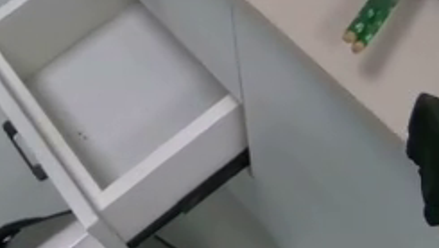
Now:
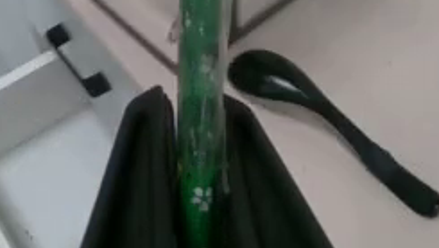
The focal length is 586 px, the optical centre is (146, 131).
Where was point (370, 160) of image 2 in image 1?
out of view
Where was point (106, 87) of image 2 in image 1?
out of view
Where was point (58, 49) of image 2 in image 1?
out of view
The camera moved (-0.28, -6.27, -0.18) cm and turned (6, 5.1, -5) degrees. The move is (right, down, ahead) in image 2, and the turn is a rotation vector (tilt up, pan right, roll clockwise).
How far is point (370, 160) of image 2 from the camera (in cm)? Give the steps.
Match in image 1: out of view, so can't triangulate
Depth ≈ 36.6 cm
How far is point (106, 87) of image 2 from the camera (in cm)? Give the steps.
Match in image 1: out of view, so can't triangulate
Depth ≈ 58.0 cm
